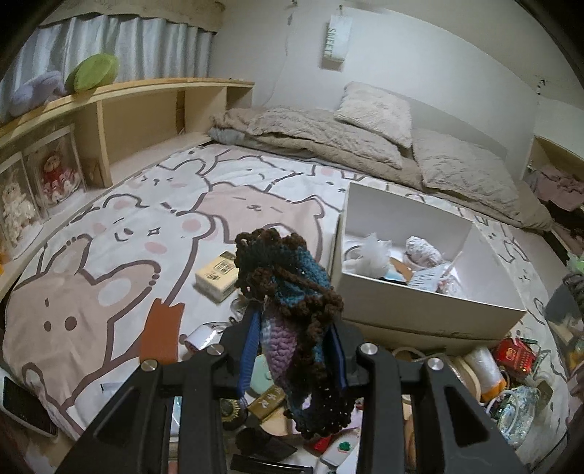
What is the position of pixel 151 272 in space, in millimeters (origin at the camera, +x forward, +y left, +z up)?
(307, 220, -35)

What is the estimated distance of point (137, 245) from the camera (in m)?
0.342

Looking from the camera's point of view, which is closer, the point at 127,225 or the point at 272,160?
the point at 127,225

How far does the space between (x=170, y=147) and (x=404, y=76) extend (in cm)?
126.6

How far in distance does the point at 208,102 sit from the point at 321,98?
0.629m

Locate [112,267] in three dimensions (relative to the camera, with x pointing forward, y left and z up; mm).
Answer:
(289, 296, -29)

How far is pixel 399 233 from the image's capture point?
43.7 centimetres

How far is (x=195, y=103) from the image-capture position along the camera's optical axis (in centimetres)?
89.3

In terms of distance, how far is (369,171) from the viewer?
2.721 feet

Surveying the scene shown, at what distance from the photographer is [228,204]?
51.6 centimetres

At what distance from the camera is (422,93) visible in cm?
87.6

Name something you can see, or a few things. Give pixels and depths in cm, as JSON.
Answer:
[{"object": "bear-print bedspread", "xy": [120, 241], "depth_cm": 33.6}, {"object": "yellow carton", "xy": [217, 278], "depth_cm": 29.9}, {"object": "brown leather case", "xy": [161, 330], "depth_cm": 22.5}, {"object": "white box", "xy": [427, 303], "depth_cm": 20.5}]

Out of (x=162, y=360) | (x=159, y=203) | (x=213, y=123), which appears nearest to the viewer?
(x=162, y=360)

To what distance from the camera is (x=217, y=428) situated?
1.73 inches

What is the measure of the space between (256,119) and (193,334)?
912 mm

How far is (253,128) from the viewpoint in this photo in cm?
83.9

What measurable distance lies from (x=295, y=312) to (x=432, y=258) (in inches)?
15.50

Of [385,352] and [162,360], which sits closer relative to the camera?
[385,352]
